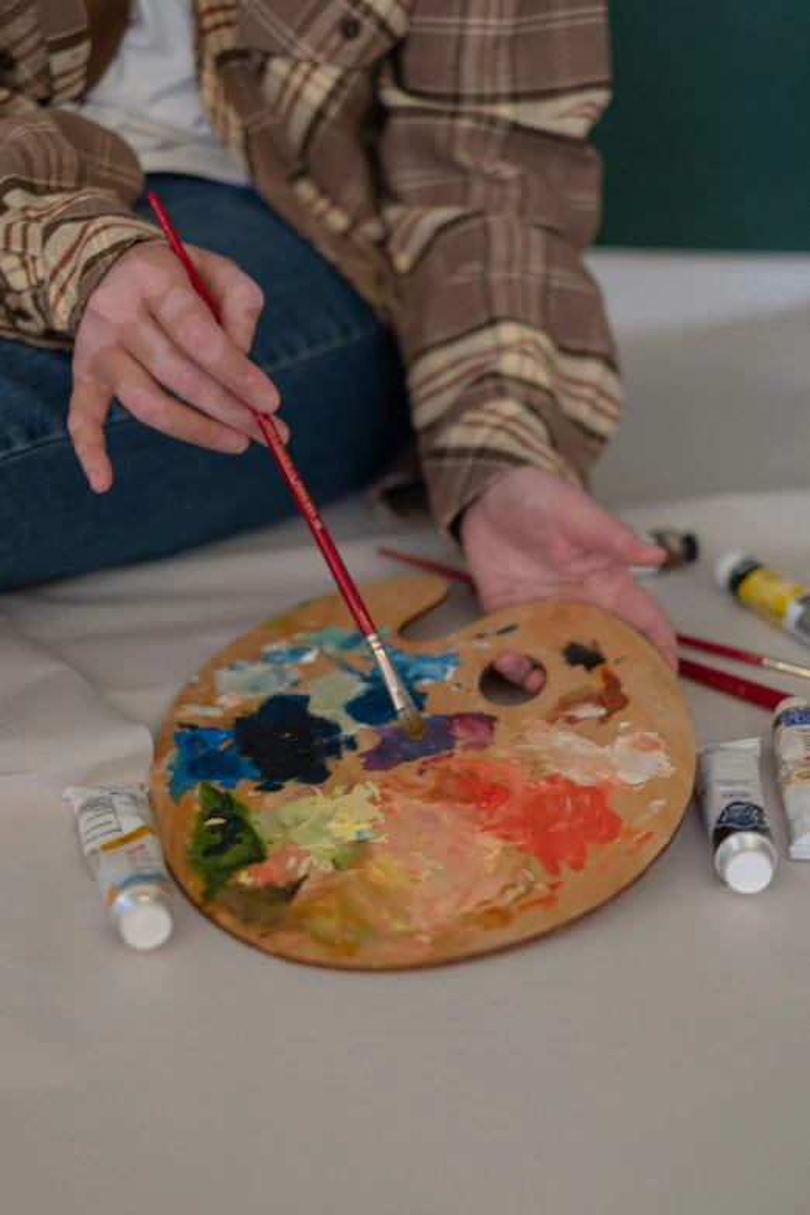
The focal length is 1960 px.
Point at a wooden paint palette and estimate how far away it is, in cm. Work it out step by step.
Pixel: (427, 806)
Endpoints: (157, 810), (692, 750)
Apparent span = √((692 - 157)² + (810 - 750)²) = 538 px
Physical span ≈ 21.7 cm
Distance = focal length · physical span / apparent span = 1960 · 21.7 / 538 = 79.1 cm
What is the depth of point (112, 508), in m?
0.942
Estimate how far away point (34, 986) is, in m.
0.736
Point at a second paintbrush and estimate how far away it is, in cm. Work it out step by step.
Pixel: (311, 519)
Endpoints: (152, 193), (418, 737)
Apparent span = √((418 - 152)² + (737 - 193)²) = 606 px
Physical span ≈ 25.3 cm
Distance = focal length · physical span / apparent span = 1960 · 25.3 / 606 = 81.8 cm
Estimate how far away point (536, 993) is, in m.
0.727
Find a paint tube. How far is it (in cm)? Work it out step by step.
Pixel: (736, 813)
Endpoints: (723, 744), (750, 893)
Apparent span = √((750 - 723)² + (893 - 744)²) = 151 px
Physical span ≈ 6.0 cm
Distance = focal length · physical span / apparent span = 1960 · 6.0 / 151 = 77.9 cm
